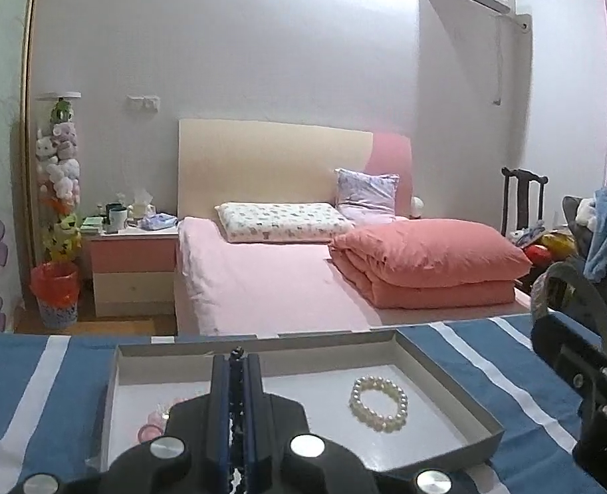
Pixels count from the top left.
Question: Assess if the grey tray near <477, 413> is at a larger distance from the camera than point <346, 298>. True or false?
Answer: False

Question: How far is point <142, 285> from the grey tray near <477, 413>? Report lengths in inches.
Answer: My estimate is 74.6 in.

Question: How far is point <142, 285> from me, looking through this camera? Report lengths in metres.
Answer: Approximately 1.960 m.

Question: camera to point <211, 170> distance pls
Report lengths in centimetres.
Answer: Roughly 221.2 cm.

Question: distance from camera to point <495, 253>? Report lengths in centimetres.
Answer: Estimated at 145.4 cm.

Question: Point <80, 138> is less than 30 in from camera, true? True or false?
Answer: False

